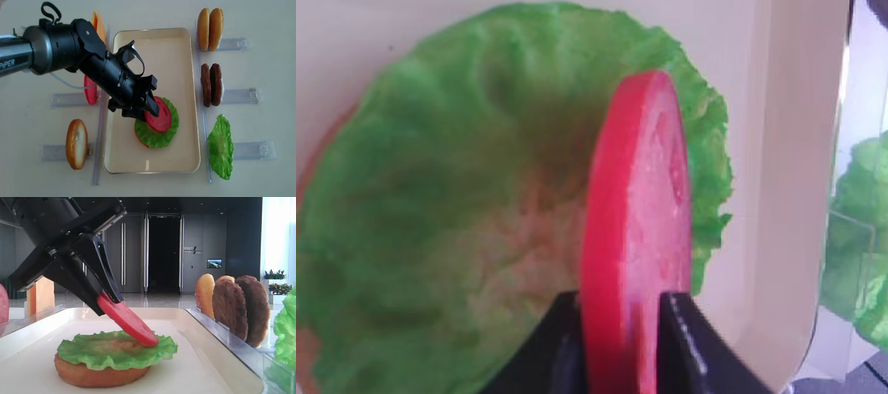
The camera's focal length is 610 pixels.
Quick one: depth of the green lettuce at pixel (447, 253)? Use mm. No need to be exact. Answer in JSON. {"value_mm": 137}
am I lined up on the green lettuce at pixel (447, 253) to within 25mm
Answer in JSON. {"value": false}
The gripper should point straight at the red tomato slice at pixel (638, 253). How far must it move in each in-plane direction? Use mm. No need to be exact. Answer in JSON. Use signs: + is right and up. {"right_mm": 2, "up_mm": 21}
